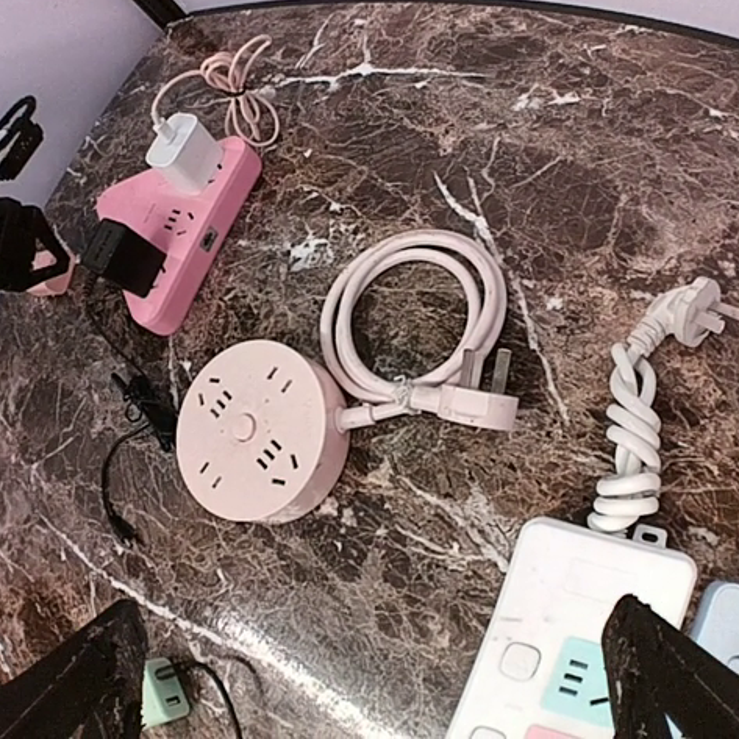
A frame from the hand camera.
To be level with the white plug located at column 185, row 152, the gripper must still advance two hundred eighty-two millimetres.
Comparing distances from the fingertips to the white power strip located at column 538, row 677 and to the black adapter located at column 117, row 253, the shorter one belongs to the white power strip.
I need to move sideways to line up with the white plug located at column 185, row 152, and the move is one hundred twenty-four millimetres to the left.
